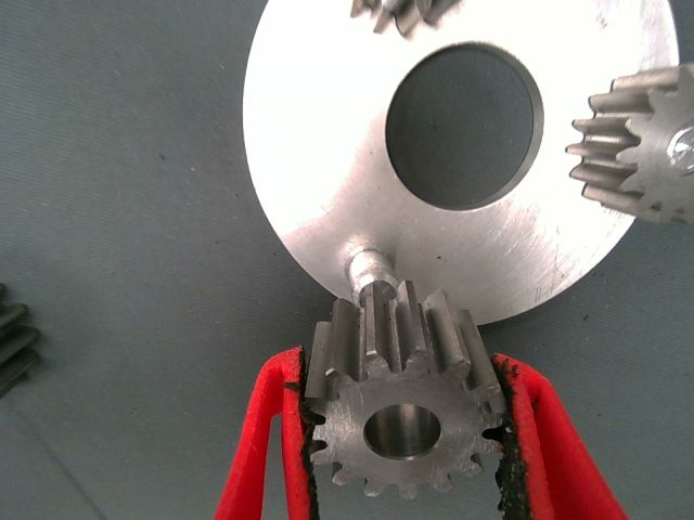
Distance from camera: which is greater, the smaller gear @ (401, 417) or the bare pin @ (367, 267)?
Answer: bare pin
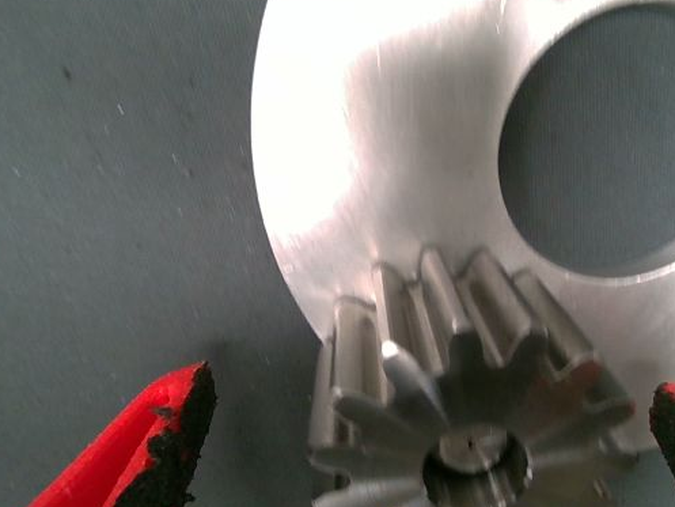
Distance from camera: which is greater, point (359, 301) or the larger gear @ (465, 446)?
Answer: point (359, 301)
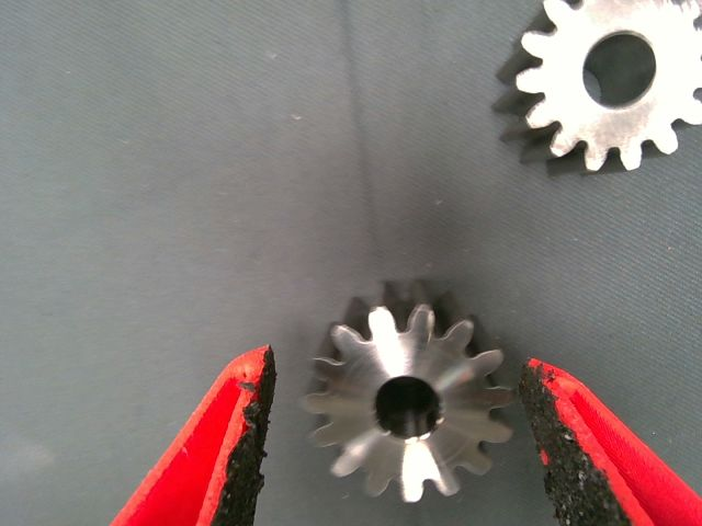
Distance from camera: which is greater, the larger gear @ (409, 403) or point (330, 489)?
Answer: point (330, 489)
